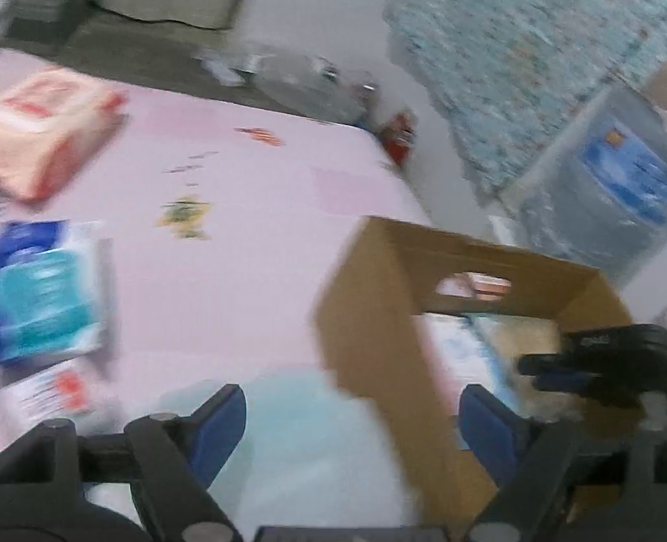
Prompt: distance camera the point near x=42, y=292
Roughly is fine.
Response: Approximately 266 millimeters.

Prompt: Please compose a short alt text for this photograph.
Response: A robotic gripper is positioned over a pink surface with packaged goods and an open cardboard box.

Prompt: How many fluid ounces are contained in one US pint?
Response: One US pint contains 16 US fluid ounces.

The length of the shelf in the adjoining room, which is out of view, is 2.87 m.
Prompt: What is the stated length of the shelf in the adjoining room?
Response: 2.87 m

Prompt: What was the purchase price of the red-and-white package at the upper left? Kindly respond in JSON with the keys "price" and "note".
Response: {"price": null, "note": "The price cannot be determined from the photo."}

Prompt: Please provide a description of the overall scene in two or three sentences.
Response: A pale pink surface with small printed designs holds several packaged items along its left side, and an open brown container with items inside stands at the right. Dark gripper fingers with blue inner pads enter from the bottom of the frame. A clear plastic container with a blue label and a speckled bluish surface are visible towards the upper right.

